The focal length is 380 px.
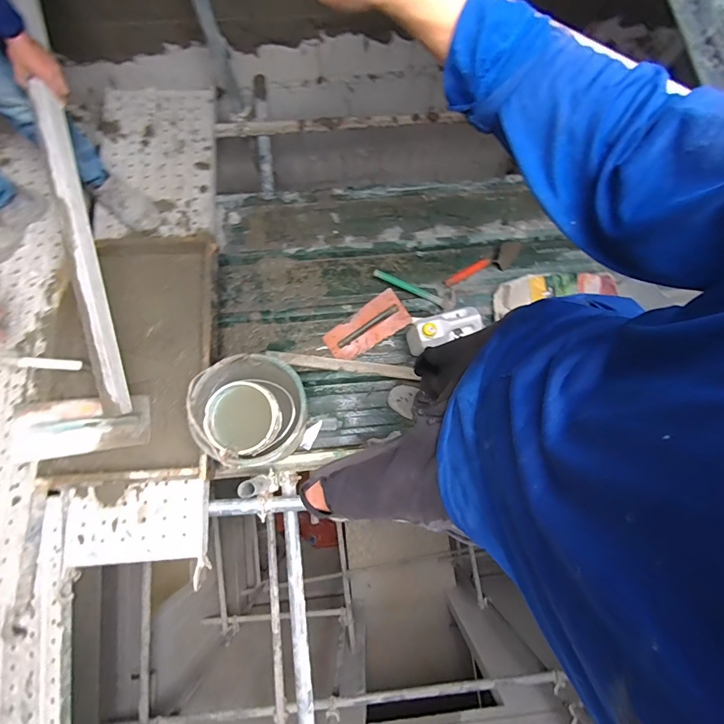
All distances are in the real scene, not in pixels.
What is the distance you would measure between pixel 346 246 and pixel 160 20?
112.1 centimetres

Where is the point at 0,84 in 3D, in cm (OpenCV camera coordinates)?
(-90.7, -69.8, 95.1)

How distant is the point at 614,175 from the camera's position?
26.8 cm

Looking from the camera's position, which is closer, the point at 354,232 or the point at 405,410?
the point at 405,410

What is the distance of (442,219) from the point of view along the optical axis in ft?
5.269

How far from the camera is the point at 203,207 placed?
1.425 m

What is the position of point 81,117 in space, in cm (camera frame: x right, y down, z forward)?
(-112.7, -98.2, 151.9)

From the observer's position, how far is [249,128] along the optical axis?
5.221 feet

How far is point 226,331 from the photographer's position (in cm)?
141.2

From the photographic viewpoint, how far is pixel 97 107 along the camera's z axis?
154.0 centimetres

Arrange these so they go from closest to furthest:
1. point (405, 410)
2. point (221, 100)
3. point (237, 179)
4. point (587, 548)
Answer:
point (587, 548), point (405, 410), point (221, 100), point (237, 179)

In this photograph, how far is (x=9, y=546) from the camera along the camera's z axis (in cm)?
109.4

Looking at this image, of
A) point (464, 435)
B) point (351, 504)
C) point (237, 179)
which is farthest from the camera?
point (237, 179)

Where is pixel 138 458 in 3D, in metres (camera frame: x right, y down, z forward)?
(-0.685, 0.296, 1.159)

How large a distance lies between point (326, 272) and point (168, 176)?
70.0cm

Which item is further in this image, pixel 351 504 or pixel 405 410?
pixel 405 410

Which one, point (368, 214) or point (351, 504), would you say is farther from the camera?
point (368, 214)

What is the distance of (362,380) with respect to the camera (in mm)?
1398

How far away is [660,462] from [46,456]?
1411 millimetres

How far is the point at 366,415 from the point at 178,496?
0.664 m

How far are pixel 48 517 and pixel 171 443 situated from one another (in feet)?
1.389

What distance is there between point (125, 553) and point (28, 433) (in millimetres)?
448

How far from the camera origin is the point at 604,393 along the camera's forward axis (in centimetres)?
29.4
